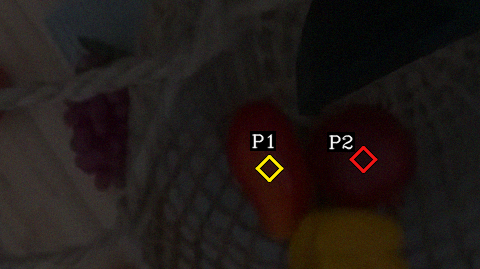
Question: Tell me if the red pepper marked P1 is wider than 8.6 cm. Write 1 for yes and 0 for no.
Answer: 0

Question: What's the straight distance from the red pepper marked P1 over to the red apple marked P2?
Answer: 7.2 cm.

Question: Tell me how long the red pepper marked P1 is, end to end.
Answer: 10.6 cm.

